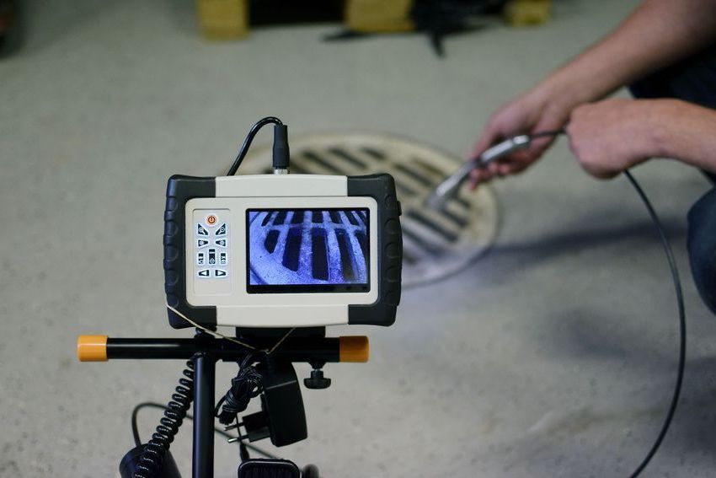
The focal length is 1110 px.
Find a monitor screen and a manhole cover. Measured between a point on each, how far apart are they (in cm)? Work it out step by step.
Monitor screen: at (307, 250), depth: about 110.8 cm
Manhole cover: at (413, 188), depth: about 209.9 cm
Gap across the image: about 18.7 cm
Depth gap = 209.9 - 110.8 = 99.1 cm
Straight-line distance = sqrt(gap across the image^2 + depth gap^2) = sqrt(18.7^2 + 99.1^2) = 100.8 cm
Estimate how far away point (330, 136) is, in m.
2.237
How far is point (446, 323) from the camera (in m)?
1.814
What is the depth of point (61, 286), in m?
1.841
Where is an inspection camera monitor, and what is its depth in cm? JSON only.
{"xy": [282, 250], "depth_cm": 110.2}
